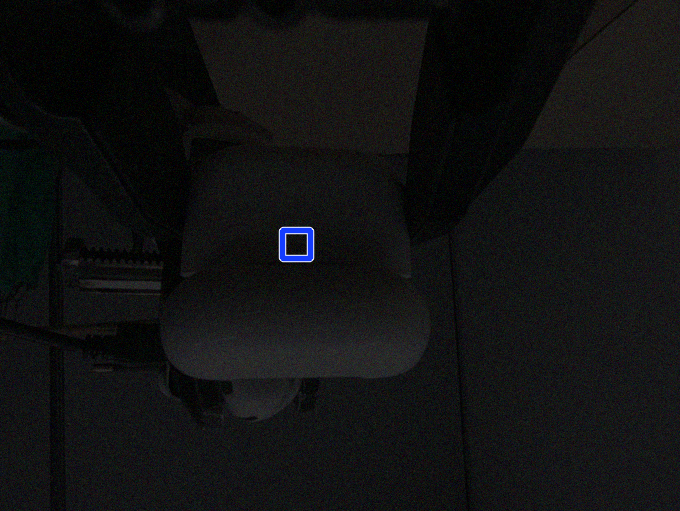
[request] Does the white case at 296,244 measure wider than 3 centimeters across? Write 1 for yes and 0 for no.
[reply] 1
